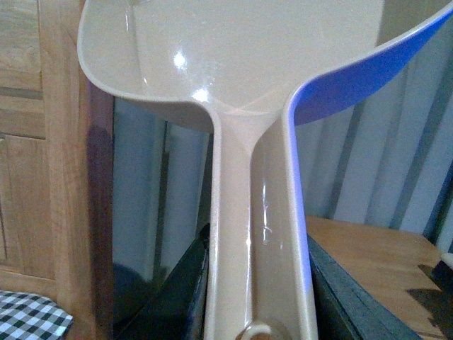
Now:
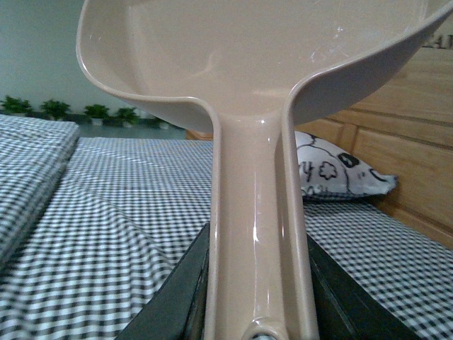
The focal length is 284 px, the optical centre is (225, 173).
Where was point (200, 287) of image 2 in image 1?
on the gripper
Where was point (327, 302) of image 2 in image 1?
on the gripper
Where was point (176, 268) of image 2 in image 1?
on the gripper
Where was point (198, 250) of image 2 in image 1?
on the gripper
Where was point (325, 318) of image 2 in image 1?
on the gripper
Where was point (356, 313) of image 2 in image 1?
on the gripper
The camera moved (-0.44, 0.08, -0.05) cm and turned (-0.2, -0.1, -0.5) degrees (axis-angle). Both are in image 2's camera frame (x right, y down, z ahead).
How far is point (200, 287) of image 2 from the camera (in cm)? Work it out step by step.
In image 1: it moves with the camera, so can't triangulate
Depth by eye ≈ 7.0 cm
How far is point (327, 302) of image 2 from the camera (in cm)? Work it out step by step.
In image 1: it moves with the camera, so can't triangulate
Depth by eye ≈ 6.9 cm
